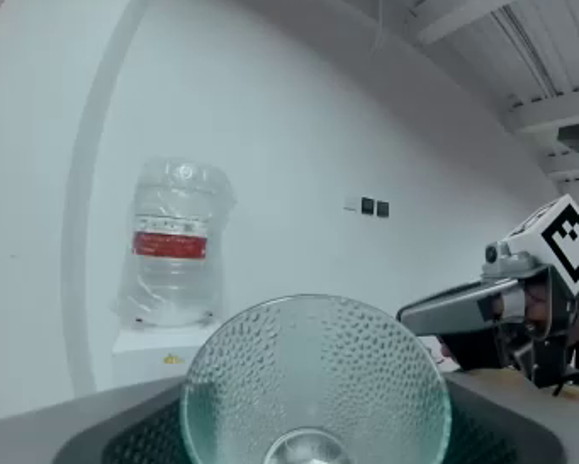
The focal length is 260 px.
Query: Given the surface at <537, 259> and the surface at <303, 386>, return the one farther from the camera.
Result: The surface at <537, 259>
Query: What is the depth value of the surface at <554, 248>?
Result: Roughly 126mm
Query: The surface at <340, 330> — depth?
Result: Roughly 91mm
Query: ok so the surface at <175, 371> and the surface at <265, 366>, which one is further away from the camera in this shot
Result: The surface at <175, 371>
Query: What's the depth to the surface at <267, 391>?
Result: Roughly 93mm
